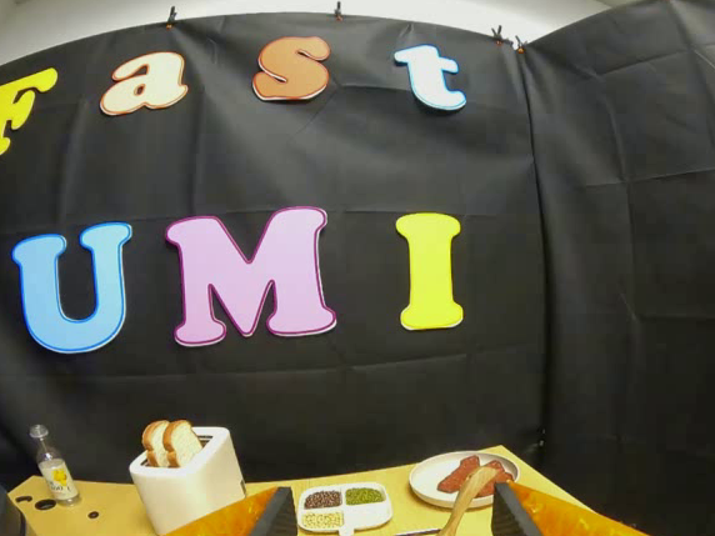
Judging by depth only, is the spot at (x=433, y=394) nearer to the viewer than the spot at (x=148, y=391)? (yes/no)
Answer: no
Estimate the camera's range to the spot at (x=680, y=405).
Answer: 696 mm
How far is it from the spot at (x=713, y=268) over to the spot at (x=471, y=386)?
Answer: 736 mm
